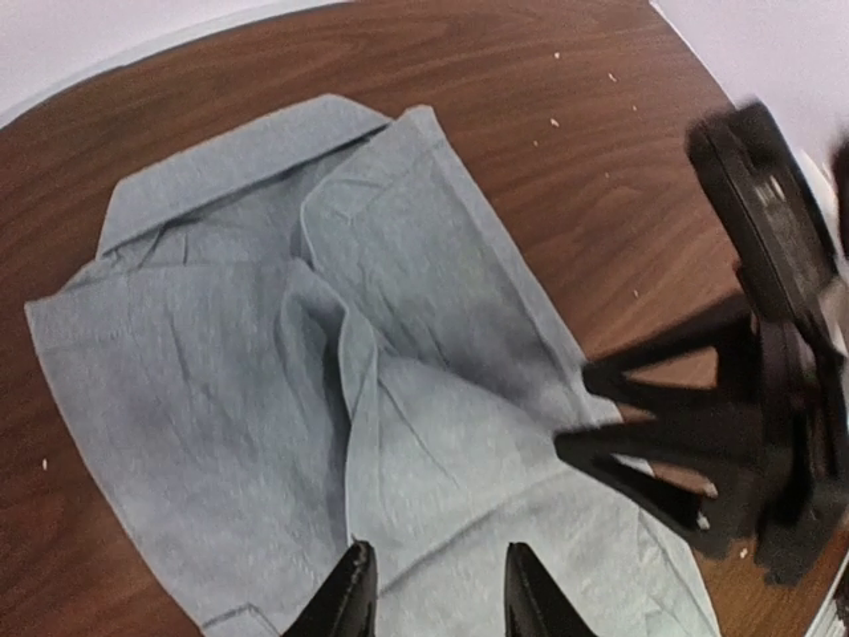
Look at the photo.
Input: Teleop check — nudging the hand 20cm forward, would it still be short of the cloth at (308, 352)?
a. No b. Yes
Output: a. No
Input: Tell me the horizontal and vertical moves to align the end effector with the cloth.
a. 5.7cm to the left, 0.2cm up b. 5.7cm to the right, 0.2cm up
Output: a. 5.7cm to the left, 0.2cm up
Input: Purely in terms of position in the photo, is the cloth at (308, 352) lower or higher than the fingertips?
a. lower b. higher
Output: b. higher
